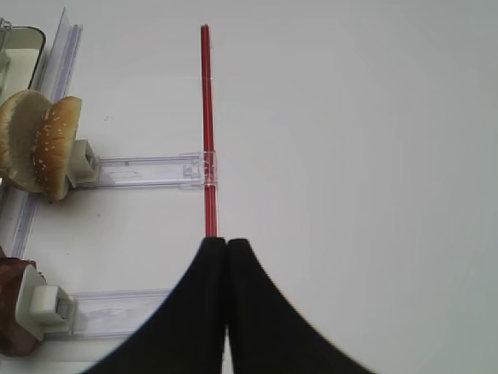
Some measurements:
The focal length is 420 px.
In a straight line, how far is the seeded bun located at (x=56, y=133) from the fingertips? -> 0.253 m
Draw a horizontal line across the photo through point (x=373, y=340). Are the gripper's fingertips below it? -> no
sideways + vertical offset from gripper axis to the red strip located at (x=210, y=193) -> left 0.014 m, down 0.105 m
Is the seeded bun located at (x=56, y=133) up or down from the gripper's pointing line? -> down
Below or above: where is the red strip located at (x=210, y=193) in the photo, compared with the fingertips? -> above
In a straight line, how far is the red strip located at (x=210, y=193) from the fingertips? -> 0.276 m
